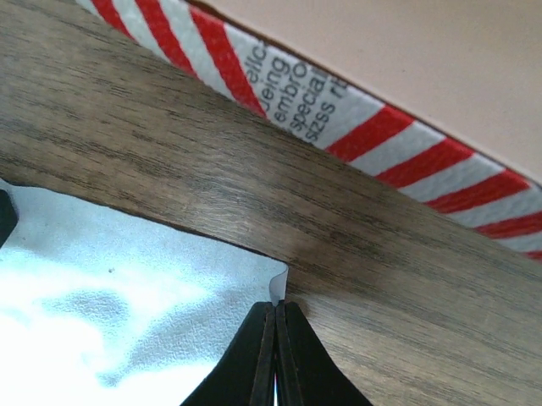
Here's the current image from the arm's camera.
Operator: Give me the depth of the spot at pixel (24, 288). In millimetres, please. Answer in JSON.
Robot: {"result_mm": 119}
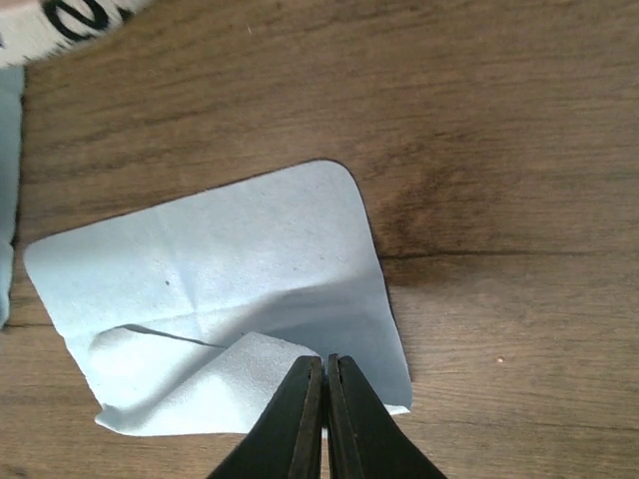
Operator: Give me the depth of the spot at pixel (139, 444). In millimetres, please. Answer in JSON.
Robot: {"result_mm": 175}
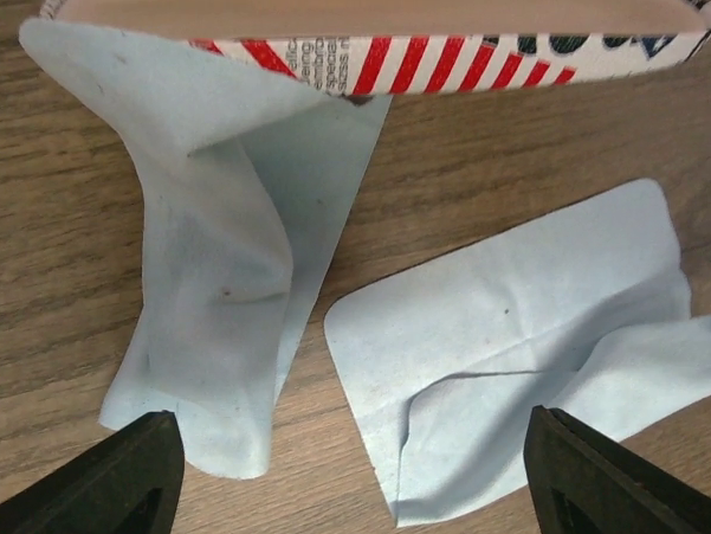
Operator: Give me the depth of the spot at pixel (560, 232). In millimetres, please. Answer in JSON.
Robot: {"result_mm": 164}
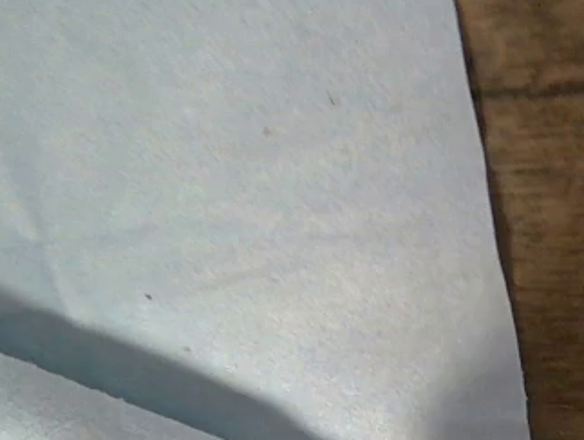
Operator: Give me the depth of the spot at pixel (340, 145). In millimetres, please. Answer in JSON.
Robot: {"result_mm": 89}
